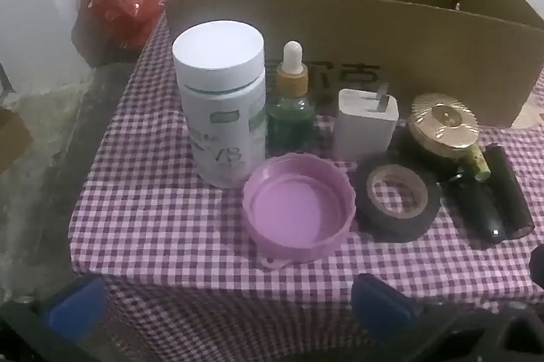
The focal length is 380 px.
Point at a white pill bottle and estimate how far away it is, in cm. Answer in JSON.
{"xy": [222, 100], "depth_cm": 21.0}
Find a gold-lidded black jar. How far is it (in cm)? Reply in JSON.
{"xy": [445, 128], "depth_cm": 25.4}
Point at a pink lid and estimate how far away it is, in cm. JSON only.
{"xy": [298, 208], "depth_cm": 26.1}
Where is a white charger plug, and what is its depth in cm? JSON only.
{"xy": [364, 123], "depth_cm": 25.8}
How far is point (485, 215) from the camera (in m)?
0.233
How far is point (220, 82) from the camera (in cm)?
20.0
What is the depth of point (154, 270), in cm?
24.2
